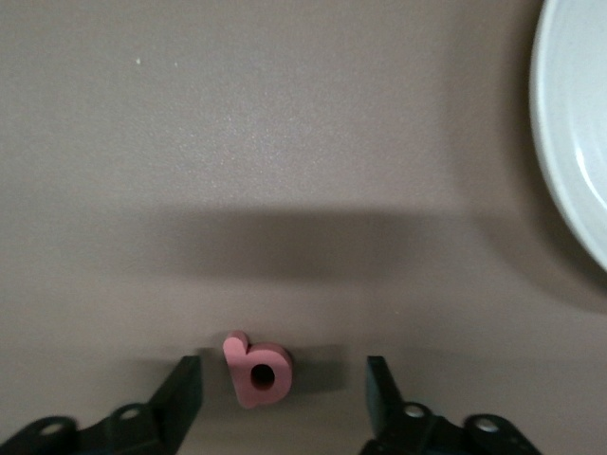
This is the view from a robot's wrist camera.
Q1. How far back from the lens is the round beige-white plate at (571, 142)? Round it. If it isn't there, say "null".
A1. 0.15 metres

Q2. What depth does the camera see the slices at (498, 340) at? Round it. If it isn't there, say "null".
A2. null

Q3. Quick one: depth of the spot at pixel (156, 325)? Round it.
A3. 0.16 metres

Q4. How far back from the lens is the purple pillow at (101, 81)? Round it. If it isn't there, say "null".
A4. null

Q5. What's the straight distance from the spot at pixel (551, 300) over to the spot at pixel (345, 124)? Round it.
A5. 0.12 metres

